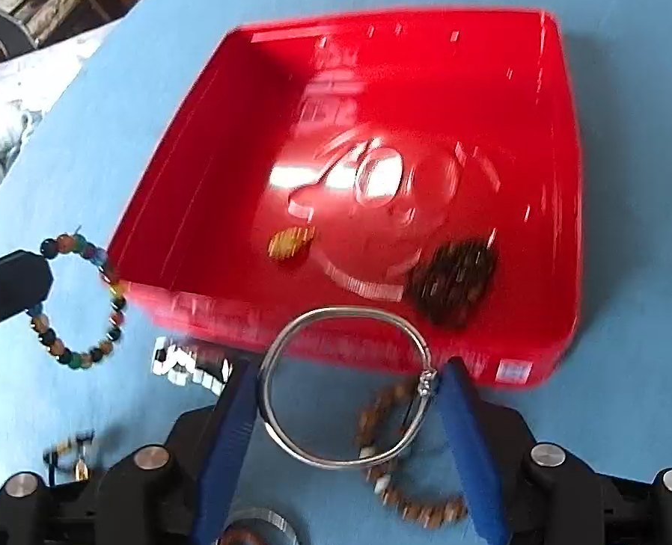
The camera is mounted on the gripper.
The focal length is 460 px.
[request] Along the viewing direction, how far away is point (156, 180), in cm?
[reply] 27cm
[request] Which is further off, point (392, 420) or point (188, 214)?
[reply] Point (188, 214)
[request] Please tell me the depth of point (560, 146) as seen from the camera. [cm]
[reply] 24cm
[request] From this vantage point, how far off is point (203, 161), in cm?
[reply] 32cm
